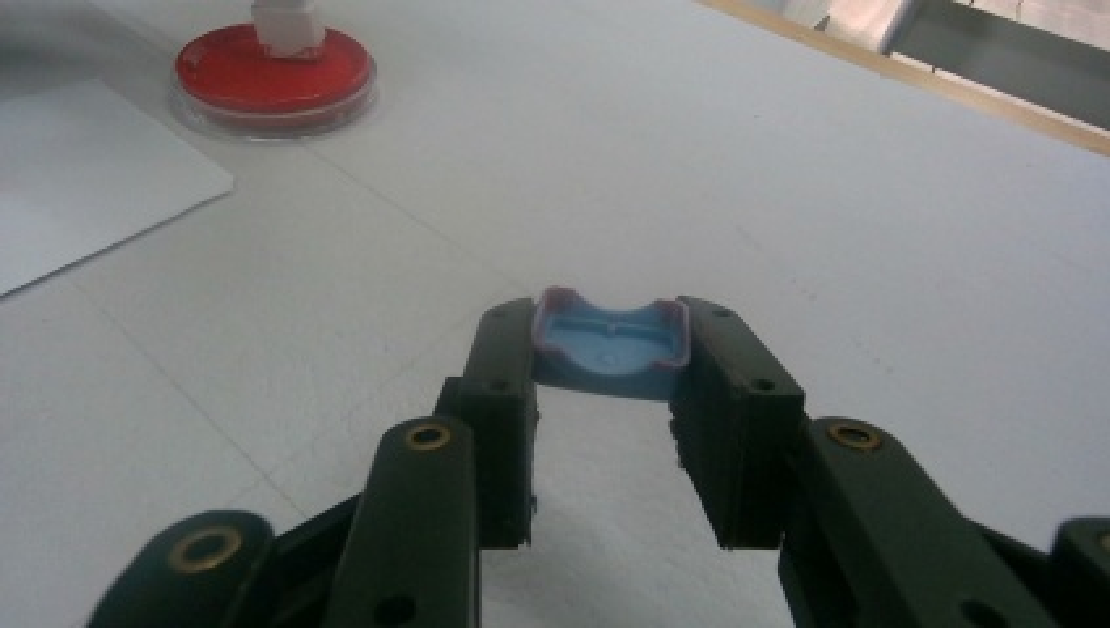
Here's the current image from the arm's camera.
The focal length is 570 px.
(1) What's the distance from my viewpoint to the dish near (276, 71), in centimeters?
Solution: 23.5
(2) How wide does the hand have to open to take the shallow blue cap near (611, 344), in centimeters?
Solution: 1.3
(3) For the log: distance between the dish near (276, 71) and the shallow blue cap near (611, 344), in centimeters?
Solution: 22.2
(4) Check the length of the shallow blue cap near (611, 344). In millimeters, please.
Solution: 22
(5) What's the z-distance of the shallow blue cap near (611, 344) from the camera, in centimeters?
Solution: 8.4
